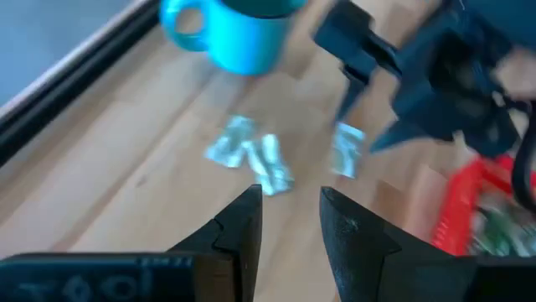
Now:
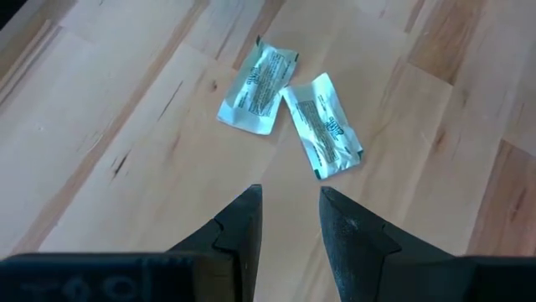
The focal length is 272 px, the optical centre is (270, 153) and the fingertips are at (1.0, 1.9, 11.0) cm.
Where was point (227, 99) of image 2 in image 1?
[211, 144]
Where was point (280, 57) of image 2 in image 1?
[246, 123]
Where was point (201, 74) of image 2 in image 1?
[195, 129]
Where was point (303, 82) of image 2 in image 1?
[258, 138]
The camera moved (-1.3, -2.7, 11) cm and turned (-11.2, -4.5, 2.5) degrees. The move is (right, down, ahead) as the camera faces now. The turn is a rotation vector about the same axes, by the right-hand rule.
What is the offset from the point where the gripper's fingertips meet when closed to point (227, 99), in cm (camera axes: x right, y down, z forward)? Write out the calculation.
Same point in image 1: (211, 144)
Lens distortion: small
Corrected for the turn = (211, 144) rotated by (11.2, 4.5, -2.5) degrees = (230, 92)
Disparity in y = 92 - 99 = -7 px, too small to triangulate
Depth by eye ≈ 17.2 cm
Right of the camera = (x - centre x) * depth / focal length = (227 - 270) * 17.2 / 272 = -2.7 cm
Down from the camera = (y - centre y) * depth / focal length = (99 - 153) * 17.2 / 272 = -3.4 cm
From the fingertips = (right, down, depth) - fingertips = (-2.7, -3.4, 17.2) - (1.0, 1.9, 11.0) = (-3.7, -5.3, 6.2) cm
Is that point where the fingertips would close? no
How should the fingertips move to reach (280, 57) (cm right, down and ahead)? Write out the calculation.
Same point in image 1: (246, 123)
Lens distortion: small
Corrected for the turn = (246, 123) rotated by (11.2, 4.5, -2.5) degrees = (264, 68)
Disparity in x = 264 - 280 = -16 px
Pixels from centre = 264 - 270 = -6 px
Depth = (focal length * move right - pixels from centre * move ahead) / disparity = (272 * (-1.3) - (-6) * 11) / (-16) = (-353.6 - (-66)) / (-16) = -287.6 / (-16) = 18.0 cm
Right of the camera = (x - centre x) * depth / focal length = (280 - 270) * 18.0 / 272 = 0.7 cm
Down from the camera = (y - centre y) * depth / focal length = (57 - 153) * 18.0 / 272 = -6.4 cm
From the fingertips = (right, down, depth) - fingertips = (0.7, -6.4, 18.0) - (1.0, 1.9, 11.0) = (-0.3, -8.3, 7.0) cm
Is that point where the fingertips would close? no
